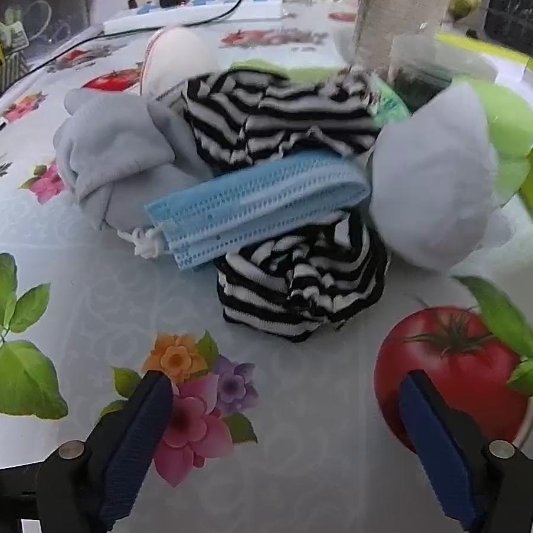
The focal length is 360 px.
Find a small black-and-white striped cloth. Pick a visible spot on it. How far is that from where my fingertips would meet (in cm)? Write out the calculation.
Where the fingertips would meet: at (282, 374), depth: about 13.1 cm
Small black-and-white striped cloth: at (298, 281), depth: about 12.3 cm
Forward = object depth - fingertip depth = 12.3 - 13.1 = -0.8 cm
Right of the fingertips: about 0.6 cm
Down from the fingertips: about -3.4 cm
Distance = sqrt(forward^2 + right^2 + down^2) = sqrt((-0.8)^2 + 0.6^2 + (-3.4)^2) = 3.5 cm
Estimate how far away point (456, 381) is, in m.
0.13
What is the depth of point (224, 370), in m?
0.13
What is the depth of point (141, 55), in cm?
32.2
